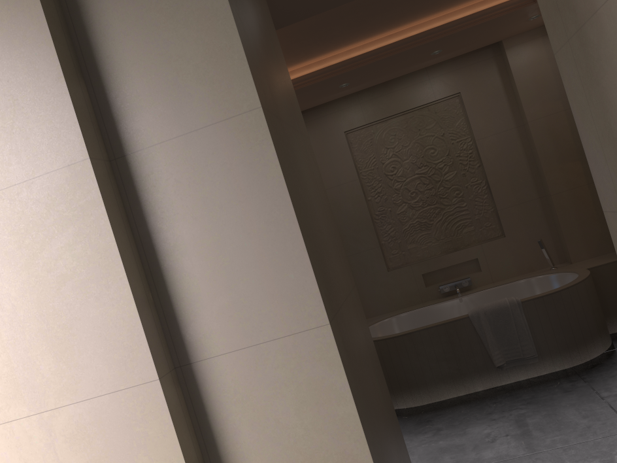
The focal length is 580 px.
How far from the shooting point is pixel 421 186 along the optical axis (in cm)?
518

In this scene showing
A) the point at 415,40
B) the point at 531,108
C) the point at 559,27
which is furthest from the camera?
the point at 531,108

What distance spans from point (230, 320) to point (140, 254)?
1.08ft

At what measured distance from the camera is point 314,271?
162 cm

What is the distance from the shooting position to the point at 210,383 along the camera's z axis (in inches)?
66.1

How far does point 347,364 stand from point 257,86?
2.75 ft

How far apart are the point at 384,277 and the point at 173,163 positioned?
3.78 metres

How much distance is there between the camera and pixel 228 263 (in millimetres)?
1654

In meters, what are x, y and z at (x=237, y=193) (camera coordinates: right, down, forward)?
(-0.20, -0.11, 1.64)

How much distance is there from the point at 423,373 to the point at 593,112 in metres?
2.61

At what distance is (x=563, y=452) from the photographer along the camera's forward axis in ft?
9.43

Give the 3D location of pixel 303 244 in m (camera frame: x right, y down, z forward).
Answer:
(-0.01, 0.04, 1.61)

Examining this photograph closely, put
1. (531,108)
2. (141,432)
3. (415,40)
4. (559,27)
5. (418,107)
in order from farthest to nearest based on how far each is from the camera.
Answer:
(418,107)
(531,108)
(415,40)
(559,27)
(141,432)

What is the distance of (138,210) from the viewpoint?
1.69 meters

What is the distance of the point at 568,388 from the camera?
365cm

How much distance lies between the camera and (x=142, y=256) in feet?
5.57

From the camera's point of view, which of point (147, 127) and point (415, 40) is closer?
point (147, 127)

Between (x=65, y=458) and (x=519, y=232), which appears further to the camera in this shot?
(x=519, y=232)

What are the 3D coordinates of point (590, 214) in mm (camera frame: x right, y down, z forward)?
(2337, -138, 4777)

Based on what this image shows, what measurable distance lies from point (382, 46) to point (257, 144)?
2884 millimetres

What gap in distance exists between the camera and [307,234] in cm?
170

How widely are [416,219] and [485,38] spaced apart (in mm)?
1603

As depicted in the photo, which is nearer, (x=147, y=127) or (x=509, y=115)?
(x=147, y=127)
